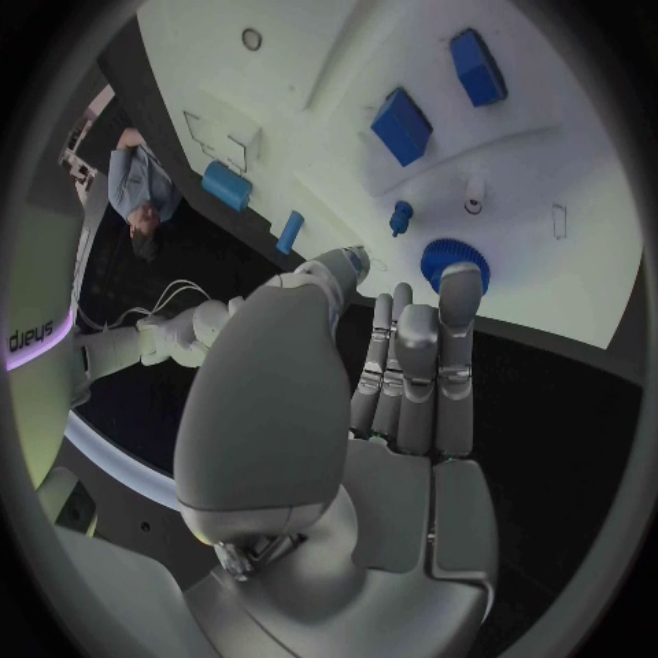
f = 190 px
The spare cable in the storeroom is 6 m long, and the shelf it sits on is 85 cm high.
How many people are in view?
One person.
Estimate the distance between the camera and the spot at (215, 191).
16.8 centimetres
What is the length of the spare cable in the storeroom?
The spare cable in the storeroom is 6 m long.
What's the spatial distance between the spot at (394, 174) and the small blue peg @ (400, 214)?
3.0 centimetres
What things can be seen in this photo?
A grey robot hand, a white table with various blue parts and a small white cylinder on it, part of another robot arm, and a person in the background.
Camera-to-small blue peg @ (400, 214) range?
11.9 centimetres
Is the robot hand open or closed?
The robot hand is open, with its fingers extended and nothing held in it.
